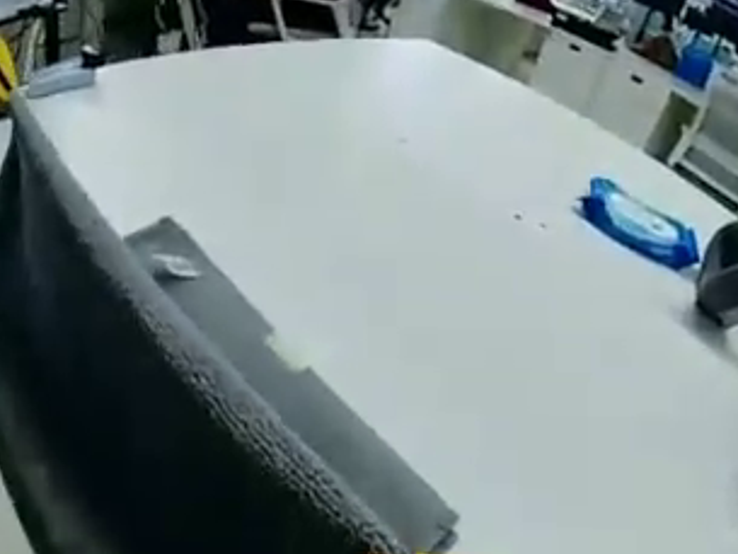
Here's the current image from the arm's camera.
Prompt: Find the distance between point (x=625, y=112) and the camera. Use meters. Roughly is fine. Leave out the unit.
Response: 2.35

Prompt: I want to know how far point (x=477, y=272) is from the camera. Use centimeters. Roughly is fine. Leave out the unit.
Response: 48

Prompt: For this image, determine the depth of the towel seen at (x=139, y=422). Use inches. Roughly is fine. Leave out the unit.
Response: 6

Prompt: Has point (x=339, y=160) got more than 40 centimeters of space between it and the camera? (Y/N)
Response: Y

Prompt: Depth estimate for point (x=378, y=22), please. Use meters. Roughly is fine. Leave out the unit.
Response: 3.40

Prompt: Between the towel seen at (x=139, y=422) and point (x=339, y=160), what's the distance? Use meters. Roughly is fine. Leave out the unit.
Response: 0.48

